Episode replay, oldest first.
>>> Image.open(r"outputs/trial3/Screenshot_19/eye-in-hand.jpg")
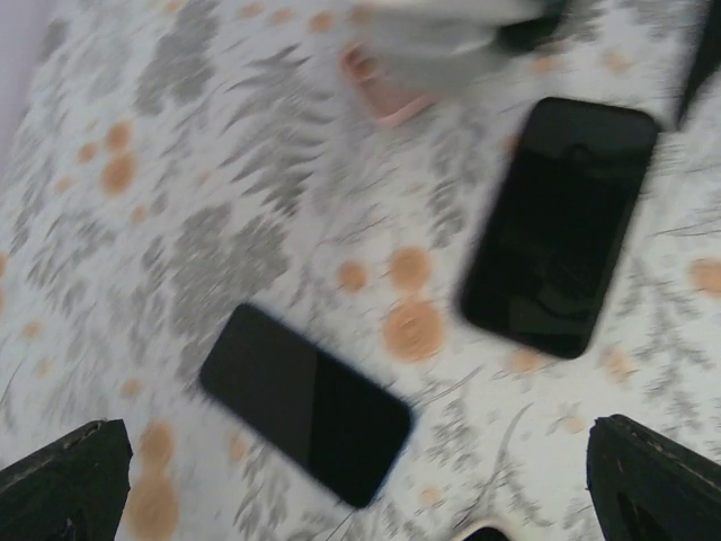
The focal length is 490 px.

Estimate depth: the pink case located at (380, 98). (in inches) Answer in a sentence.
The depth is 14.0 inches.

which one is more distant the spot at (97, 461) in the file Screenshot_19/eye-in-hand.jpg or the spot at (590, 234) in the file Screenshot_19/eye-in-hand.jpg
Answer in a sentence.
The spot at (590, 234) in the file Screenshot_19/eye-in-hand.jpg is the more distant one.

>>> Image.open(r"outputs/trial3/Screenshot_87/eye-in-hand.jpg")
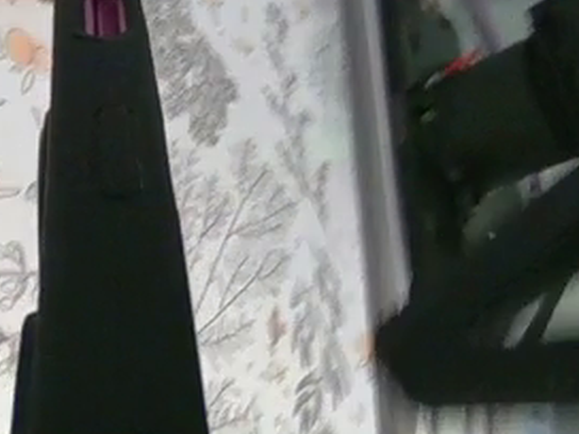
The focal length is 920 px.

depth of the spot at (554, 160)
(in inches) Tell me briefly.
18.4 inches from the camera.

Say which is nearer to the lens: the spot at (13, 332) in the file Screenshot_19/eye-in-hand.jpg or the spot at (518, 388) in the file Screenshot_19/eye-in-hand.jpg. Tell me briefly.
The spot at (518, 388) in the file Screenshot_19/eye-in-hand.jpg.

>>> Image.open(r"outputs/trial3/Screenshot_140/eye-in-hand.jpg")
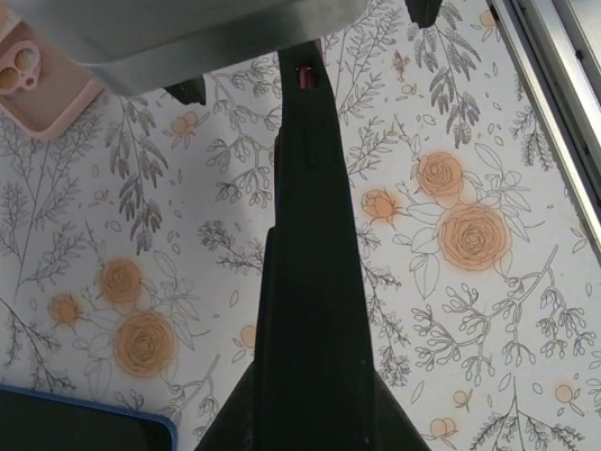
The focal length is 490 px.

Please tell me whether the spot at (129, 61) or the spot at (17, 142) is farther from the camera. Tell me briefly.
The spot at (17, 142), I'd say.

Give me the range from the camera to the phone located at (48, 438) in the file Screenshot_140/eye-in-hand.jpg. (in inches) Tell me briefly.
Somewhere near 11.1 inches.

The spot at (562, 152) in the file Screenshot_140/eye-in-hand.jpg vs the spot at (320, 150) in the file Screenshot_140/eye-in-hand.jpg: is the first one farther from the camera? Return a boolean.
True

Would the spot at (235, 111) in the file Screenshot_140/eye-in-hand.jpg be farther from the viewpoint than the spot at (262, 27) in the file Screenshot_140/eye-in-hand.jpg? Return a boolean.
True

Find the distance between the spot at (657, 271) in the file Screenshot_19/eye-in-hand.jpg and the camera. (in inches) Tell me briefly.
Somewhere near 10.6 inches.

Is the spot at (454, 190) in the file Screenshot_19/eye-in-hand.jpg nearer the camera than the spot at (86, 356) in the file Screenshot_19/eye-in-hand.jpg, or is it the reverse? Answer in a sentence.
That's the spot at (454, 190) in the file Screenshot_19/eye-in-hand.jpg.

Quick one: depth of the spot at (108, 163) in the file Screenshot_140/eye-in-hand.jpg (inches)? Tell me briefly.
Approximately 12.2 inches.

